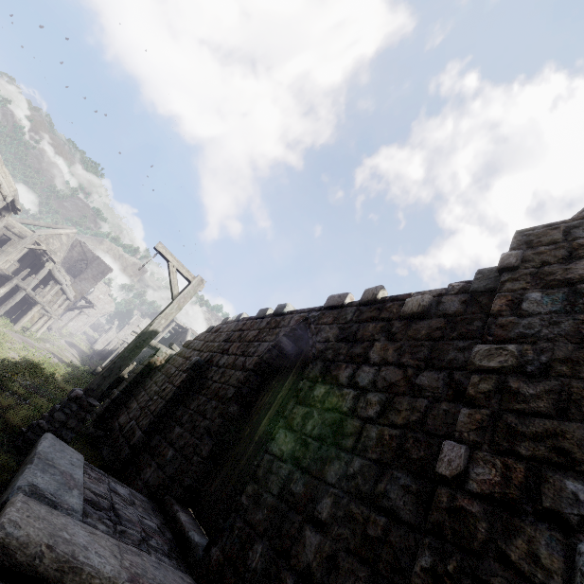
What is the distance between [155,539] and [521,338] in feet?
16.8

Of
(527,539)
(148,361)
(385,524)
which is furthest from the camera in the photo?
(148,361)

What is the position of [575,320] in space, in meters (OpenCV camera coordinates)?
(2.49, 0.25, 2.69)

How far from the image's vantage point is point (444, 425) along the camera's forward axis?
3.08 m

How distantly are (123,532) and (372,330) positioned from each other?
14.0 feet

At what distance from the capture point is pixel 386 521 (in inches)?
110

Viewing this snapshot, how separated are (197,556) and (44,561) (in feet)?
7.36

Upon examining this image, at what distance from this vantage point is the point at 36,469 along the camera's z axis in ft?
11.3

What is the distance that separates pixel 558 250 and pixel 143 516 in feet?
21.6

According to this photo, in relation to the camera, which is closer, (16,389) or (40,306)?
(16,389)

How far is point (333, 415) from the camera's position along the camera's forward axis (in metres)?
4.21

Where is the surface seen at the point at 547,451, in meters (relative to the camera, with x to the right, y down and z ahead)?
(1.79, 1.13, 2.15)

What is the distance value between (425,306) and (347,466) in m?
2.40

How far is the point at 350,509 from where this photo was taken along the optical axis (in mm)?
3092

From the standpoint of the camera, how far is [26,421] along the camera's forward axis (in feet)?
21.7

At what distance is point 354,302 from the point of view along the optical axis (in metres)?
5.93

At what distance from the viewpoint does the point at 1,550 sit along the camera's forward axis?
2.27 m

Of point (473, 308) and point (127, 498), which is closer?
point (473, 308)

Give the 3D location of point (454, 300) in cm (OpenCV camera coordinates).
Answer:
(227, 13, 424)

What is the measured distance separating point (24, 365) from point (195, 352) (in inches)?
270

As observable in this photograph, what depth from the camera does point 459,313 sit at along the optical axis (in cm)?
402

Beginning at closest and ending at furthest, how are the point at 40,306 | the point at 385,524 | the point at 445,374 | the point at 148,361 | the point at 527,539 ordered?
the point at 527,539 < the point at 385,524 < the point at 445,374 < the point at 148,361 < the point at 40,306
